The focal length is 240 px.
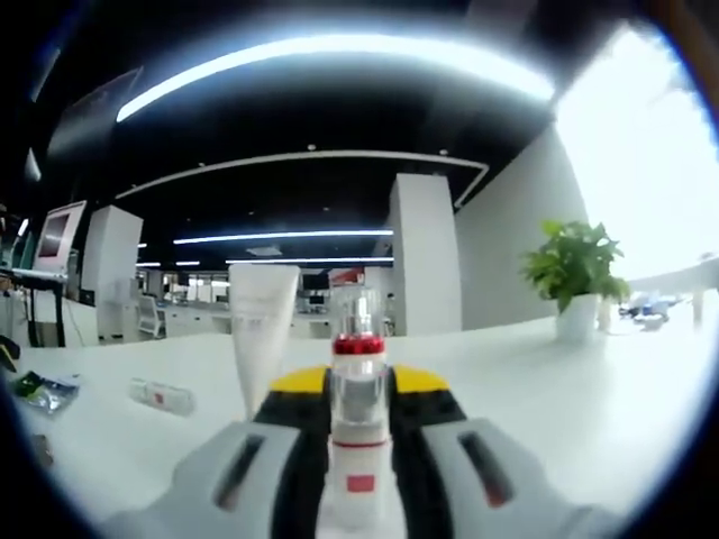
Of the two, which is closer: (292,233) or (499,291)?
(499,291)

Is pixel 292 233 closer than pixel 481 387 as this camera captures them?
No

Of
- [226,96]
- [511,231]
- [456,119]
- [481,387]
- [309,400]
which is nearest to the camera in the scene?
[309,400]

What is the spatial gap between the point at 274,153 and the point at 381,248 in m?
2.92

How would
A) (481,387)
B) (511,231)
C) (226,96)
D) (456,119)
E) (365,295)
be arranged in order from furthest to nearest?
(511,231) → (456,119) → (226,96) → (481,387) → (365,295)

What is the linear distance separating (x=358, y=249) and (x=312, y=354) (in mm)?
4220

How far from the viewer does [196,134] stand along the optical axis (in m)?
1.92

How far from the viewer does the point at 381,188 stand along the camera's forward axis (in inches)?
131.09

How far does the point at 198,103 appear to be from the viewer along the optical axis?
1525 millimetres

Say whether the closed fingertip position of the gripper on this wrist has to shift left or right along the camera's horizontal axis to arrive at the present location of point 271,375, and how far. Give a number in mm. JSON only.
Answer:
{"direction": "left", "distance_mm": 74}

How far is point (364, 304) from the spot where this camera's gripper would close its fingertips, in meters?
0.05

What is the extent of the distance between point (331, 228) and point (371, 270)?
113.4 cm

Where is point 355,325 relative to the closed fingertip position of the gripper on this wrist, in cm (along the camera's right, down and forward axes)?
(-1.3, -1.5, 3.2)

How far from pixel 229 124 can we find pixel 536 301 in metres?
3.69

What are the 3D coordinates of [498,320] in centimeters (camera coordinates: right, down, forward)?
(173.5, 67.7, 250.3)

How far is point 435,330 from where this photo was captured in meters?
2.53

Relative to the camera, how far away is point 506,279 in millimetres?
2412

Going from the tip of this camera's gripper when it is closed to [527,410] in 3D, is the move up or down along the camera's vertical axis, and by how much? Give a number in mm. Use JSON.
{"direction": "down", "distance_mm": 128}

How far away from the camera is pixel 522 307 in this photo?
2.07m

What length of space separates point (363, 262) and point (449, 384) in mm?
4507

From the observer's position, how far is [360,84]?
5.375 feet

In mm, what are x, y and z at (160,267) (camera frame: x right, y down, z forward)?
(-4745, 42, 4184)

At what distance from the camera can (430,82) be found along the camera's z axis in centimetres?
155.5

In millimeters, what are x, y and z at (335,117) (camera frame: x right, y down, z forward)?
(-230, -1502, 2037)

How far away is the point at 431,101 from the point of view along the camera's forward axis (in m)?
1.78

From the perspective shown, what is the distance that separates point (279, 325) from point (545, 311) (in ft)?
8.05

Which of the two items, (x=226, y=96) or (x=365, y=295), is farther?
(x=226, y=96)
